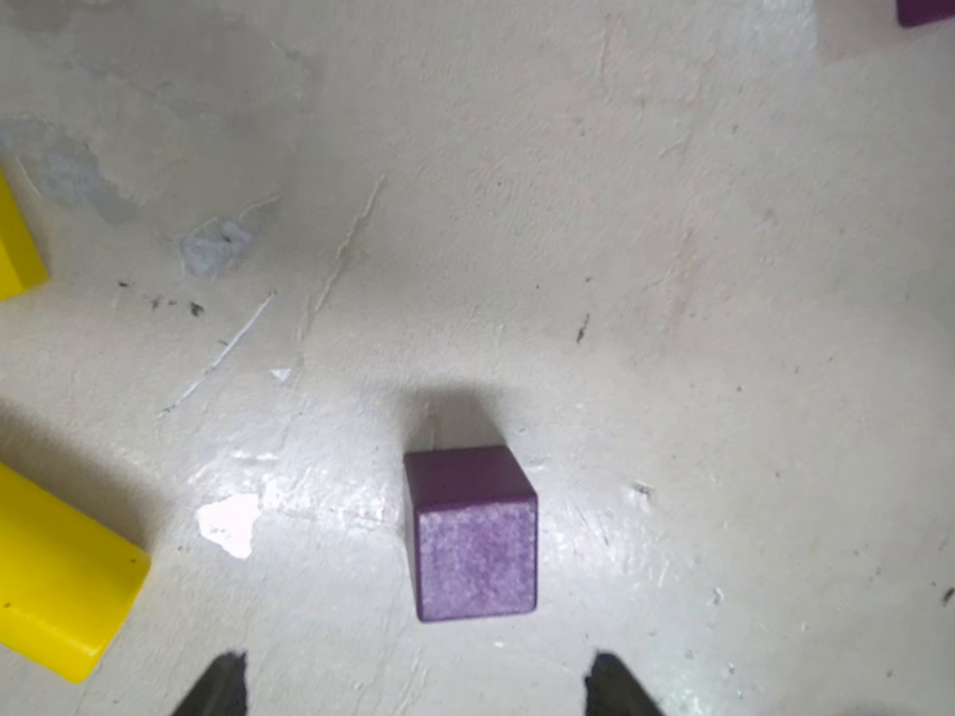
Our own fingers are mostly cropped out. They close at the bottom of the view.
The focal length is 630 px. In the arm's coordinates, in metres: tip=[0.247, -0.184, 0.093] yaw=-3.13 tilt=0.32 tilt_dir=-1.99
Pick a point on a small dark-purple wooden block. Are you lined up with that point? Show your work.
Small dark-purple wooden block: pixel (471, 488)
Going straight down, the gripper lands at: (381, 466)
Gap right in the image ≈ 0.020 m
Gap up in the image ≈ 0.003 m
Image right, in the arm's axes = (cos(yaw), sin(yaw)) = (cos(-3.13), sin(-3.13)) = (-1.000, -0.012)
Image up, in the arm's axes = (-sin(yaw), cos(yaw)) = (0.012, -1.000)
Move = gap right × image right + gap up × image up = 0.020 × (-1.000, -0.012) + 0.003 × (0.012, -1.000) = (-0.020, -0.003) m
Goal = tip + move = (0.247, -0.184) + (-0.020, -0.003) = (0.227, -0.187) m
Length of the move = √((-0.020)² + (-0.003)²) = 0.02022 m
Lined up (within 0.02 m)? 0.02022 ≥ 0.02, so no
